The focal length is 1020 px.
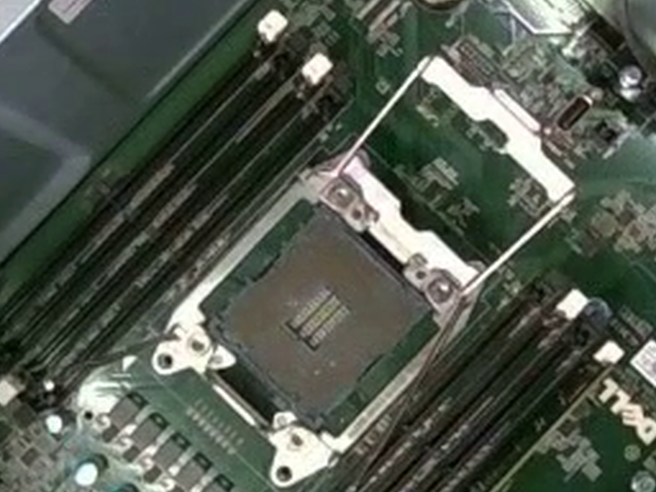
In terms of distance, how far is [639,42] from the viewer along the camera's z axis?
0.35 metres

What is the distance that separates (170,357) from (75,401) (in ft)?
0.12

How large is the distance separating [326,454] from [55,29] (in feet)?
0.56

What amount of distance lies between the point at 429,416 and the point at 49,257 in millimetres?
140

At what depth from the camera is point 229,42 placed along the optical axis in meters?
0.36

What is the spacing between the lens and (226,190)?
0.35 metres

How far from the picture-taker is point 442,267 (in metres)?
0.34

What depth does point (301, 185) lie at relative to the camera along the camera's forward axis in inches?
13.80

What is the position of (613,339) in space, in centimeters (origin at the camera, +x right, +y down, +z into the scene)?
(9.9, 3.3, 34.8)

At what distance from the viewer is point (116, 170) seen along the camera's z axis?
35.6 centimetres

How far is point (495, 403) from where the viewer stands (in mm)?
342

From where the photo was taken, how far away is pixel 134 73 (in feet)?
1.05

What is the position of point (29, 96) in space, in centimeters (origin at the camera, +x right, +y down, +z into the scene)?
(-7.7, -3.9, 26.8)

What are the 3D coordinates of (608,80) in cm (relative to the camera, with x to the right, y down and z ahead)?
(9.8, -5.7, 35.1)

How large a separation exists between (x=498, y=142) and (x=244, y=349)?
0.11 m

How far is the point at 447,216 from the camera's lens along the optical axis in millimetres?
351

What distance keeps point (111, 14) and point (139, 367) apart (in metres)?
0.13

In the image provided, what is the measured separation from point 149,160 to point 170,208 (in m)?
0.02
